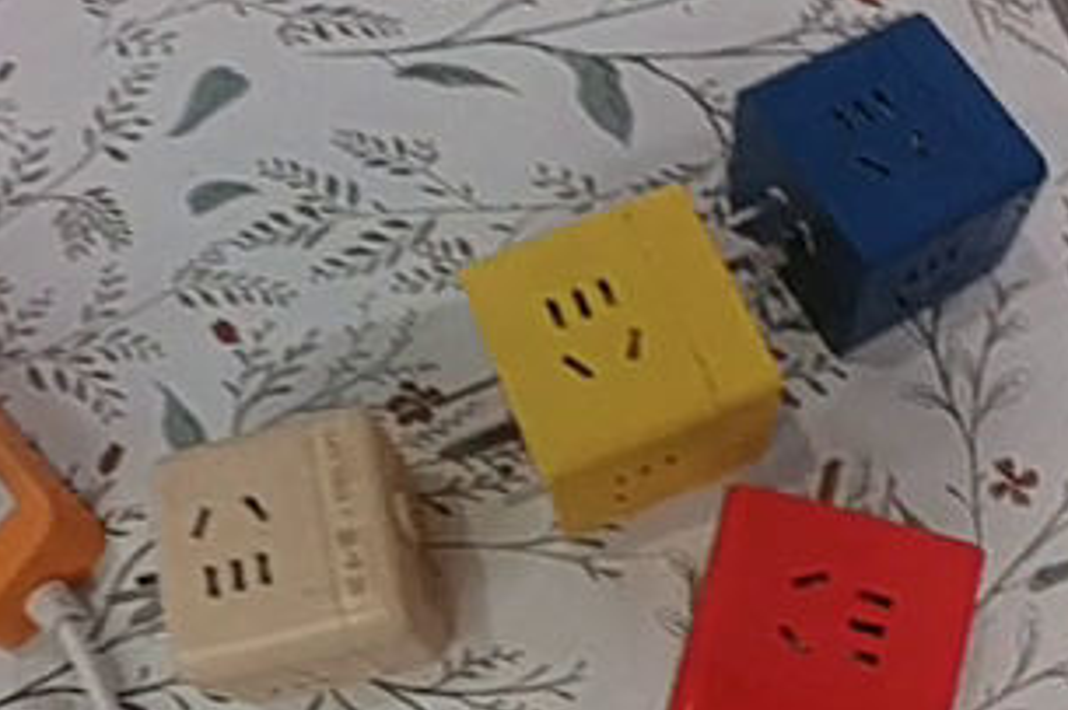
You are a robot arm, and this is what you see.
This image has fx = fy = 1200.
point-to-point distance the red cube seen at x=821, y=659–the yellow cube seen at x=635, y=361: 77 millimetres.
viewer distance to the beige cube plug adapter seen at x=299, y=578: 260 millimetres.
the yellow cube seen at x=635, y=361 real width: 57 millimetres.
